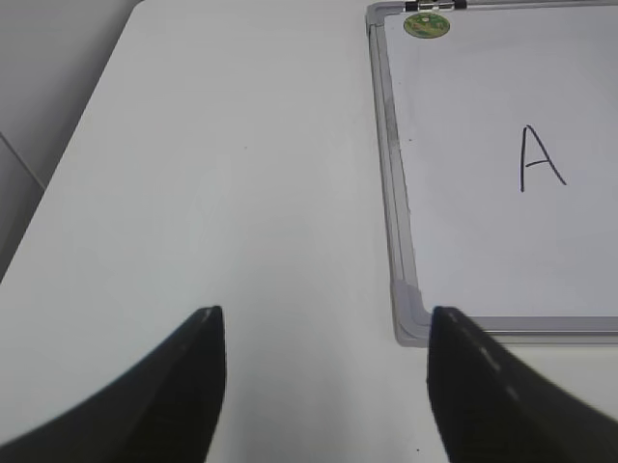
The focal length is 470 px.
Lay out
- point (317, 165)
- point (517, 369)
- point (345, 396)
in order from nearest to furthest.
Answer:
point (517, 369) < point (345, 396) < point (317, 165)

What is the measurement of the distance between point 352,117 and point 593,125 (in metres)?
0.236

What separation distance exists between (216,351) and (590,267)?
362 mm

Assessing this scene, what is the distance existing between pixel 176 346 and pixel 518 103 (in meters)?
0.495

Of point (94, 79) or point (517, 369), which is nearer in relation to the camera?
point (517, 369)

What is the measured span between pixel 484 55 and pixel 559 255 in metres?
0.271

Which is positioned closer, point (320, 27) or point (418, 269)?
point (418, 269)

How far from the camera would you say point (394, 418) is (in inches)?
12.69

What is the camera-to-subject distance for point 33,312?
38.2 centimetres

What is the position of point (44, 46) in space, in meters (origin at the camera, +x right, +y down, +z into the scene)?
(-0.290, -0.186, 0.527)

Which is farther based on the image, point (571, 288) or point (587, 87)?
point (587, 87)

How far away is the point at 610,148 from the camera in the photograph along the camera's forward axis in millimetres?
454

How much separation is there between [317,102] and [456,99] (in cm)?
14.8

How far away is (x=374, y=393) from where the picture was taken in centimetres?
33.3

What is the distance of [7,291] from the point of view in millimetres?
394

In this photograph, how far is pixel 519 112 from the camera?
49.1 centimetres

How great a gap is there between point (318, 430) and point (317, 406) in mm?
15

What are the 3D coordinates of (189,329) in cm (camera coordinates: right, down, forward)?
(-2.5, 2.4, 10.0)

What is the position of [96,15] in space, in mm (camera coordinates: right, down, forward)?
(-271, -255, 610)

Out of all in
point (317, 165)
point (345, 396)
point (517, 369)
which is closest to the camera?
point (517, 369)

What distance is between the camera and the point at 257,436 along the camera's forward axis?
32.0 cm

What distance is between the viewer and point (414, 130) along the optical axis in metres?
0.482

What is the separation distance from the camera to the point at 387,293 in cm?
37.7
